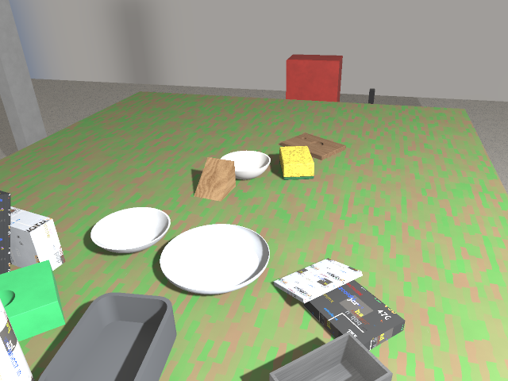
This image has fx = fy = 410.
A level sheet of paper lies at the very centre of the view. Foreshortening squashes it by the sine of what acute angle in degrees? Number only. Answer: 28
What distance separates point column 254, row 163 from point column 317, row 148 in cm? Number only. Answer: 17.7
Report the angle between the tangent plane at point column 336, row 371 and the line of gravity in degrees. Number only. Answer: 89
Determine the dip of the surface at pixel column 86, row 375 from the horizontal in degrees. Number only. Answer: 0
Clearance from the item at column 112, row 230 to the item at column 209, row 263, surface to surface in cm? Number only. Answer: 1.6
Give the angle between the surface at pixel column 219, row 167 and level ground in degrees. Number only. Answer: 40
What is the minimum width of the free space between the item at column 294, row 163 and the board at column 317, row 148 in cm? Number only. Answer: 2.4
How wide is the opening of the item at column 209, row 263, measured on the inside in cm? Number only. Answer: 16.4
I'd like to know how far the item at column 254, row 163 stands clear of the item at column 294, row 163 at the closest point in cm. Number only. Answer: 2.5
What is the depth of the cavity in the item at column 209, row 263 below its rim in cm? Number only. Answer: 1.8
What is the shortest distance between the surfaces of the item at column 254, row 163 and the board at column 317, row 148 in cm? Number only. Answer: 12.2
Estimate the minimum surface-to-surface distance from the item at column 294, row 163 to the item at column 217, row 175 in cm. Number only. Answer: 10.4
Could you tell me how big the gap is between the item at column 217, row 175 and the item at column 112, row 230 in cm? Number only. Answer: 11.2
